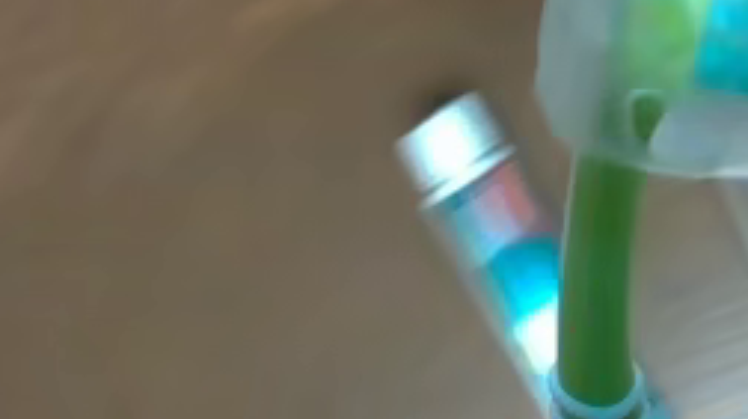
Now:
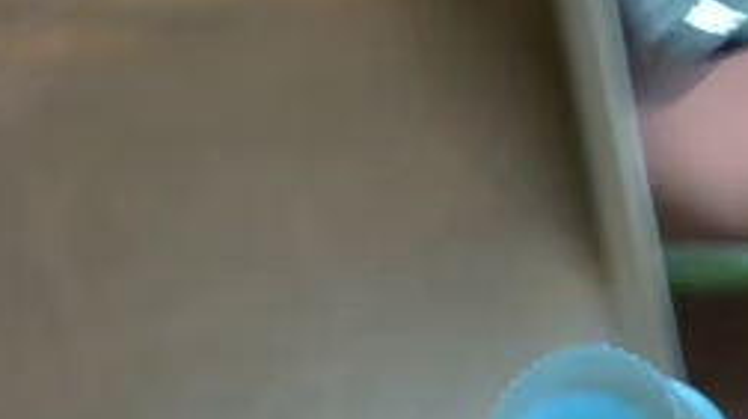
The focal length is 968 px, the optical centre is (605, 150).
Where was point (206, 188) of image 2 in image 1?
[338, 189]
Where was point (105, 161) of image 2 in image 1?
[247, 184]
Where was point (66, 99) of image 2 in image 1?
[203, 136]
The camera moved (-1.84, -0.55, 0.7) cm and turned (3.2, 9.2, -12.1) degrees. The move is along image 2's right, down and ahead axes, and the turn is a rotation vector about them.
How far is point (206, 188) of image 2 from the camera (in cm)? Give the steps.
Same point in image 1: (338, 189)
Lens distortion: small
Without the rotation = (338, 189) rotated by (-3.2, -9.2, 12.1) degrees = (153, 169)
Parallax in x = 153 − 206 = -53 px
Pixels from centre = 153 − 605 = -452 px
Depth = (focal length × move right − pixels from centre × move ahead) / parallax = (968 × (-1.84) − (-452) × 0.7) / (-53) = (-1781.12 − (-316.4)) / (-53) = -1464.72 / (-53) = 27.6 cm
